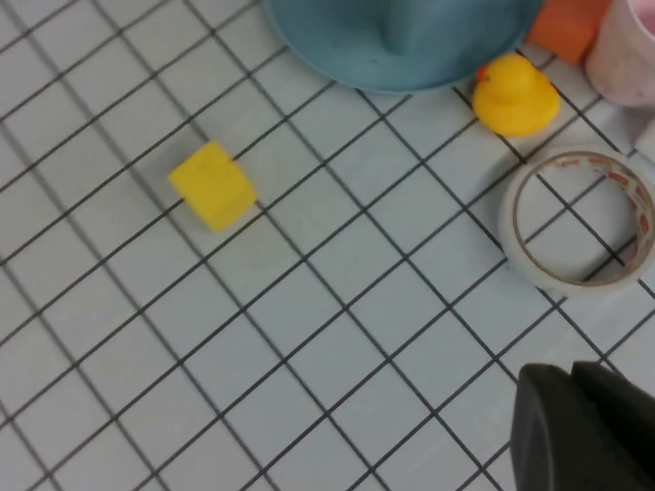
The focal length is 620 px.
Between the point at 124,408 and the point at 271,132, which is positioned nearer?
the point at 124,408

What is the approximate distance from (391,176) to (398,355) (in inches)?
4.55

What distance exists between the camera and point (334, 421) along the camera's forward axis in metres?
0.367

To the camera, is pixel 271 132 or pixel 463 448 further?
pixel 271 132

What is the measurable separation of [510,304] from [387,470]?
0.123m

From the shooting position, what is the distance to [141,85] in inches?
16.90

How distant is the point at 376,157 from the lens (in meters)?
0.409

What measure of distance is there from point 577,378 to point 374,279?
0.922ft

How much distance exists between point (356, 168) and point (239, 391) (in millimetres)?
159

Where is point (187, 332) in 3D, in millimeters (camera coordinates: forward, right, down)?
(383, -87, 50)

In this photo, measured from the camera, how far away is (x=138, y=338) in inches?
15.07

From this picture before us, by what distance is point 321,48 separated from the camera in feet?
1.400

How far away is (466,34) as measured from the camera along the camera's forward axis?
0.426m

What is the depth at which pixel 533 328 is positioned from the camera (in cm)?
37.6

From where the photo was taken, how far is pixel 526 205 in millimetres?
396

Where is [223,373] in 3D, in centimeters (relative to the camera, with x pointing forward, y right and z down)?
(37.6, -6.4, 7.4)

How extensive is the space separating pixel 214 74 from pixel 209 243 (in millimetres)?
121

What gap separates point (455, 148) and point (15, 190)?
28.8 cm

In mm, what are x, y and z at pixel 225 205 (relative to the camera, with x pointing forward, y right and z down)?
(372, -62, -28)

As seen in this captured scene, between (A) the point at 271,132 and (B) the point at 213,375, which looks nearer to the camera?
(B) the point at 213,375

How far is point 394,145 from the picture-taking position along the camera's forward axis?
0.410 metres
